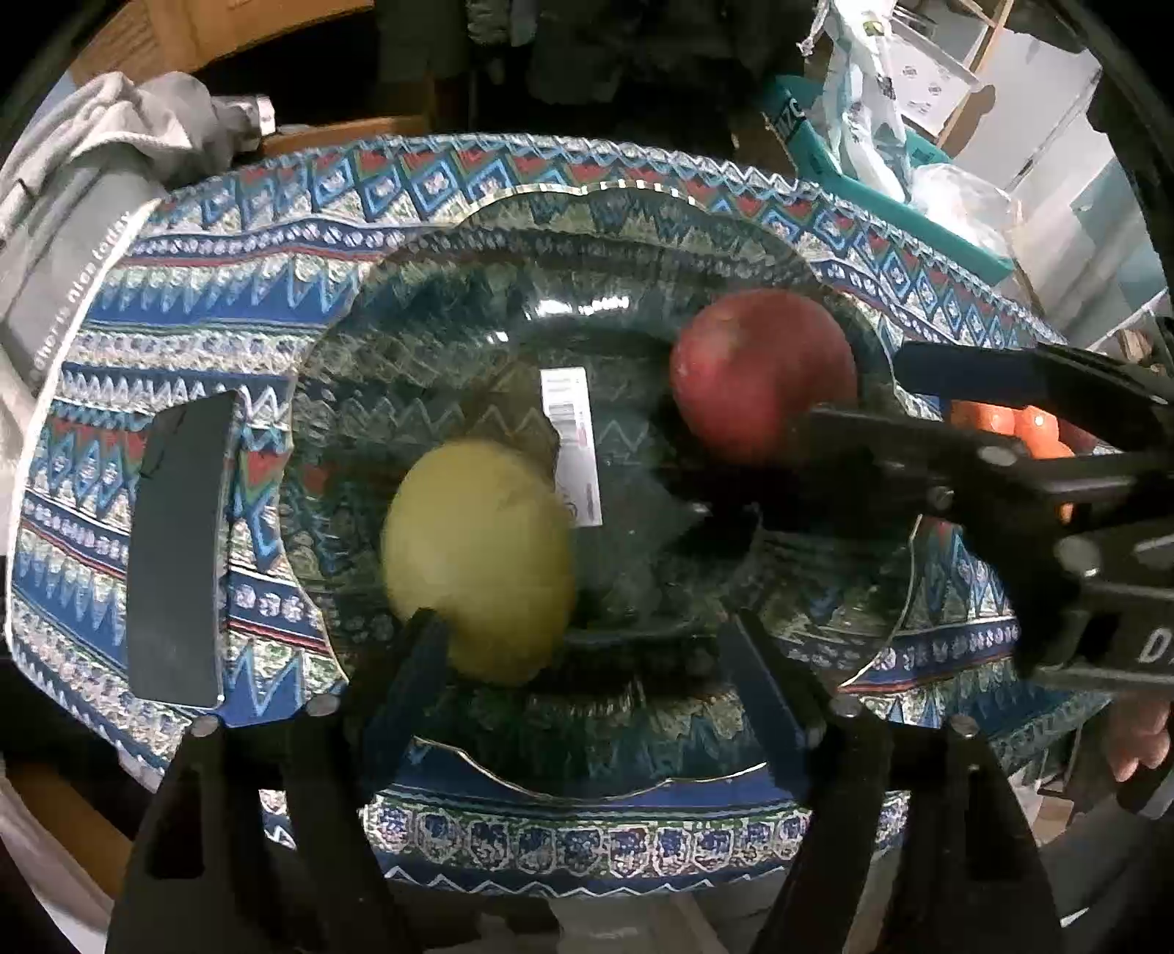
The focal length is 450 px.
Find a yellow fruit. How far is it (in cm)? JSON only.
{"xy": [475, 528], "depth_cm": 12.1}
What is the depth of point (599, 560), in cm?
18.0
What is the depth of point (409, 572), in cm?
11.7
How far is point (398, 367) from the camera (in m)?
0.172
